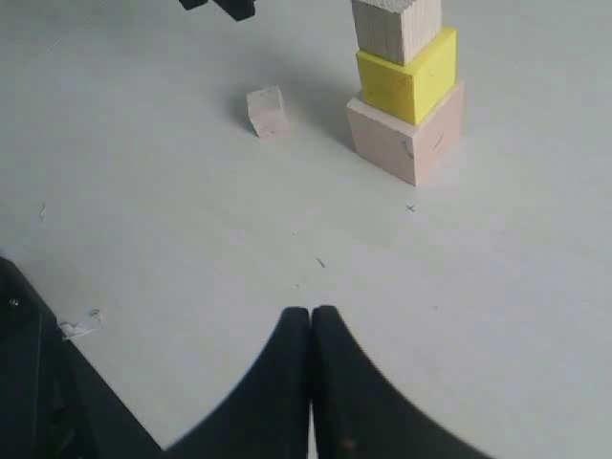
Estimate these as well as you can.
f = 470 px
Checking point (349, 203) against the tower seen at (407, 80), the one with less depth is the tower seen at (407, 80).
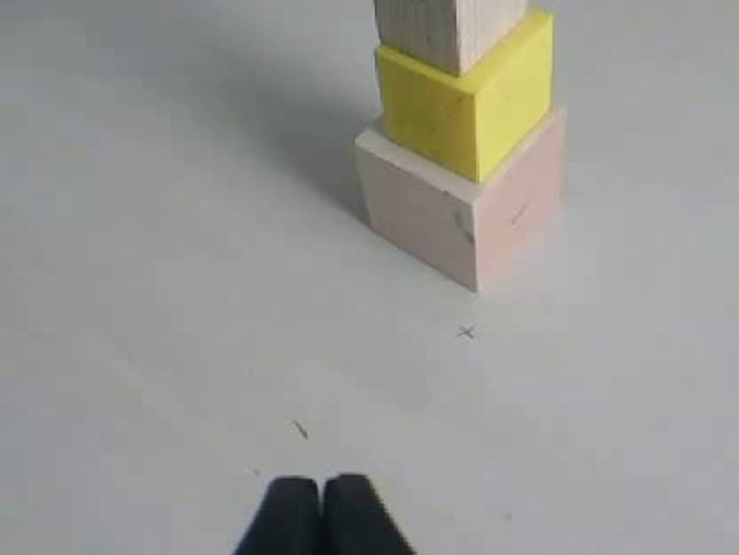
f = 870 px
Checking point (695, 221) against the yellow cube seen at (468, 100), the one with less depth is the yellow cube seen at (468, 100).
